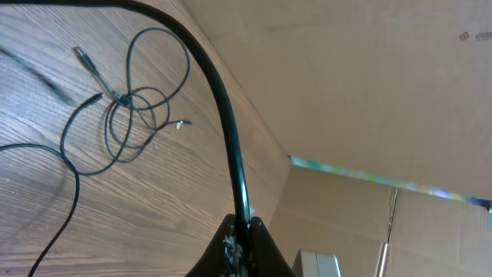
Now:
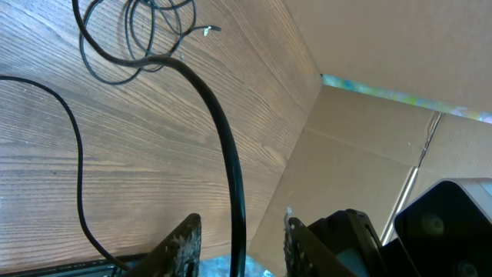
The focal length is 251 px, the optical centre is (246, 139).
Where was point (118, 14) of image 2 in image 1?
[100, 115]
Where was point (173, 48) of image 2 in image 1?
[147, 141]
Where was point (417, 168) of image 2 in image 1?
[386, 243]
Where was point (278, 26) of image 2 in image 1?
[244, 118]
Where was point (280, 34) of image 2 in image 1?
[246, 124]
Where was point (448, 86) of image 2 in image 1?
[396, 165]
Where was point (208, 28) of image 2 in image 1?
[180, 122]
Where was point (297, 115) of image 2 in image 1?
[268, 195]
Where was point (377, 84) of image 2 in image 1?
[337, 164]
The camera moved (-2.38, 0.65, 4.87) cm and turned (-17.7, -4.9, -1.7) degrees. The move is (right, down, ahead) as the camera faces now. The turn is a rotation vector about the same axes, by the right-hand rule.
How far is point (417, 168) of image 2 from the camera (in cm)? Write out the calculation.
Match in image 1: (386, 243)
Lens distortion: small
Corrected for the turn = (386, 243) rotated by (17.7, 4.9, 1.7) degrees = (401, 167)
Parallax in x = 401 − 417 = -16 px
Pixels from centre = 401 − 246 = 155 px
Depth = (focal length × move right − pixels from centre × move ahead) / parallax = (251 × (-2.38) − 155 × 4.87) / (-16) = (-597.38 − 754.85) / (-16) = -1352.23 / (-16) = 84.5 cm
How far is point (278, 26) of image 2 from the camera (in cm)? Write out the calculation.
Match in image 1: (244, 118)
Lens distortion: small
Corrected for the turn = (244, 118) rotated by (17.7, 4.9, 1.7) degrees = (268, 35)
Parallax in x = 268 − 278 = -10 px
Pixels from centre = 268 − 246 = 22 px
Depth = (focal length × move right − pixels from centre × move ahead) / parallax = (251 × (-2.38) − 22 × 4.87) / (-10) = (-597.38 − 107.14) / (-10) = -704.52 / (-10) = 70.5 cm
